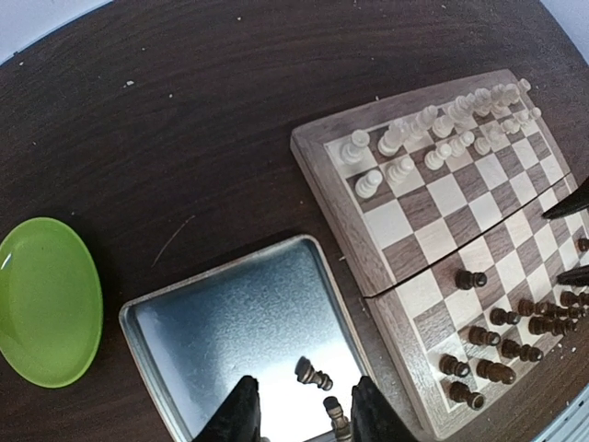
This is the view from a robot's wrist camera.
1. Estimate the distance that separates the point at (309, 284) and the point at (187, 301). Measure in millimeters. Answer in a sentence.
Going straight from the point at (309, 284) to the point at (187, 301) covers 98 millimeters.
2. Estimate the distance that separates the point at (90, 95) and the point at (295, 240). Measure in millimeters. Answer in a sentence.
Going straight from the point at (90, 95) to the point at (295, 240) covers 267 millimeters.
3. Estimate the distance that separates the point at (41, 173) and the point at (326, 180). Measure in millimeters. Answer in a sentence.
Going straight from the point at (41, 173) to the point at (326, 180) covers 284 millimeters.
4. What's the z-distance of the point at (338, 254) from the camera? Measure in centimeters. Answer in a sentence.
In camera coordinates, the point at (338, 254) has a depth of 24.7 centimeters.
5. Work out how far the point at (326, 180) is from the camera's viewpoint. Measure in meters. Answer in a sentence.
In this image, the depth of the point at (326, 180) is roughly 0.231 meters.
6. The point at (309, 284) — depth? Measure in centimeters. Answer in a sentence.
In camera coordinates, the point at (309, 284) has a depth of 23.9 centimeters.
